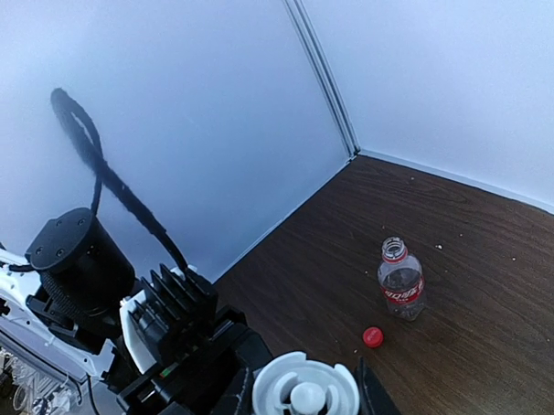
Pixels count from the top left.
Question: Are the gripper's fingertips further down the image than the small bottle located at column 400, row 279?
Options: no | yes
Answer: yes

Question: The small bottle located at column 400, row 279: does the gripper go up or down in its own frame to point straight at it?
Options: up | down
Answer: down

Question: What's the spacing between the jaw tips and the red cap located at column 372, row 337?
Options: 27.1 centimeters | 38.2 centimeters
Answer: 38.2 centimeters

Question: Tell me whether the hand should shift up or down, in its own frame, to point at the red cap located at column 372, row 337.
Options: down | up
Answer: down

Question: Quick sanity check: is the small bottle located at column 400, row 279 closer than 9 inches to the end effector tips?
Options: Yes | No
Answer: No

